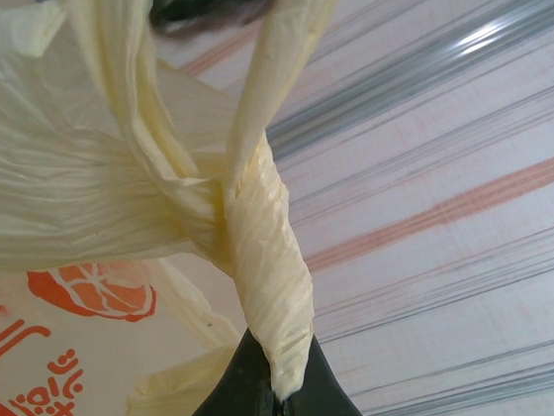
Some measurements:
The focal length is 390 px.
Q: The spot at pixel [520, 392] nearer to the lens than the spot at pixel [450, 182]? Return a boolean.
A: True
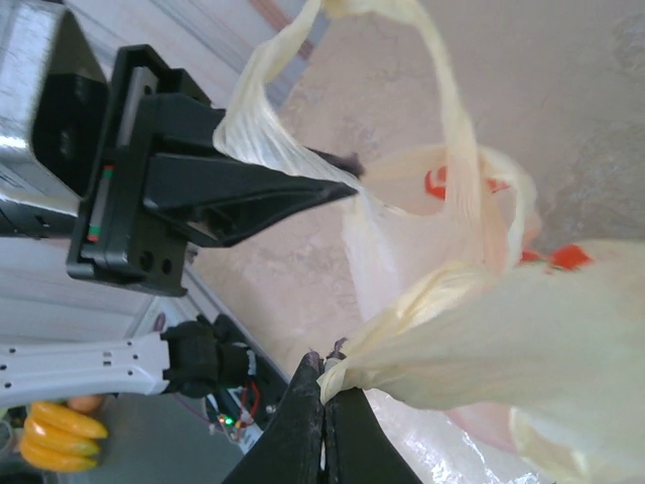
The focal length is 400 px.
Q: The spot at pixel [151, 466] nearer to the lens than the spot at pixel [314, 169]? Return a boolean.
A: False
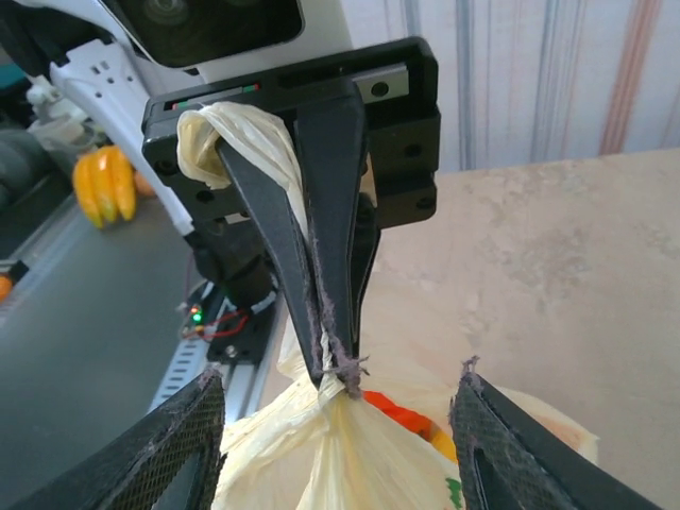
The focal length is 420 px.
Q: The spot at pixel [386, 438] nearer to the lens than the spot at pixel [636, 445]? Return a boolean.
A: True
